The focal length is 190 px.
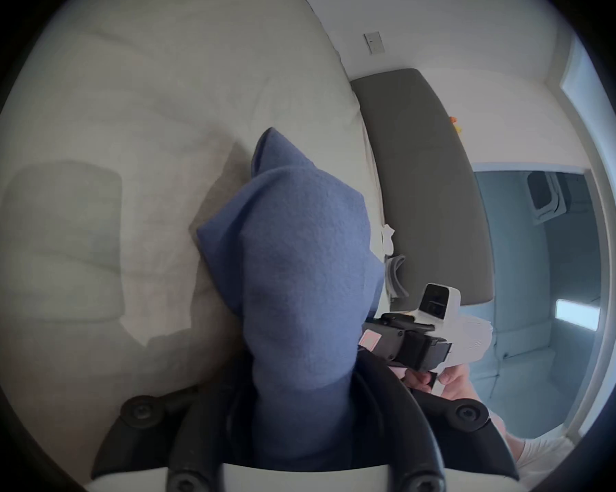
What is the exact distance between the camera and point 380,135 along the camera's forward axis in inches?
34.89

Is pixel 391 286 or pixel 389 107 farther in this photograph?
pixel 389 107

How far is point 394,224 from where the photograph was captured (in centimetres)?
81.3

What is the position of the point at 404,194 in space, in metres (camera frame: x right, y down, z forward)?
(0.440, -0.241, 0.808)

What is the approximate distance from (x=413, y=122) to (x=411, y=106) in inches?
5.06

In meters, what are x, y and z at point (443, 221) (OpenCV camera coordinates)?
(0.590, -0.114, 0.718)

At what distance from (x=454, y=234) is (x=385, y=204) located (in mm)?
345

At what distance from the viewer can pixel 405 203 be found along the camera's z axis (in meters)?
0.801

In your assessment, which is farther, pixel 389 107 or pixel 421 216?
pixel 389 107

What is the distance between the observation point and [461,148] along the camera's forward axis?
69.2cm

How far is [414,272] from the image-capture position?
749 millimetres

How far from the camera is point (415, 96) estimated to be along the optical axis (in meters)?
0.812

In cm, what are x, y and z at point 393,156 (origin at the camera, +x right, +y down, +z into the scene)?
(42.1, -44.9, 84.6)

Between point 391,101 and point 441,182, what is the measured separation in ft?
1.930

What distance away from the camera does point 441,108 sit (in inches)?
29.25

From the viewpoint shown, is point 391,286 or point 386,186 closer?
point 391,286

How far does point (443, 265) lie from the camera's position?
69.9 centimetres

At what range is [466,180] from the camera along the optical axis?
0.677 m

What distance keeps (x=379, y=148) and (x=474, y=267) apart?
728 millimetres

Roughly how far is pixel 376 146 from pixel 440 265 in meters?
0.664

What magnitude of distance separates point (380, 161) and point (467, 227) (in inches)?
20.55
